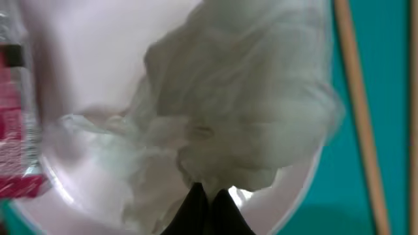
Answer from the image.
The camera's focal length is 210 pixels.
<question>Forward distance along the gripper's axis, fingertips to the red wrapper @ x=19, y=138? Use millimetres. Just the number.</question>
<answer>21</answer>
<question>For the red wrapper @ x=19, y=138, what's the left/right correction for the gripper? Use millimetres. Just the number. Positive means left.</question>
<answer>96</answer>
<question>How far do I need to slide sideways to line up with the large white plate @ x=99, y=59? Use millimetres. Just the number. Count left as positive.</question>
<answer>65</answer>
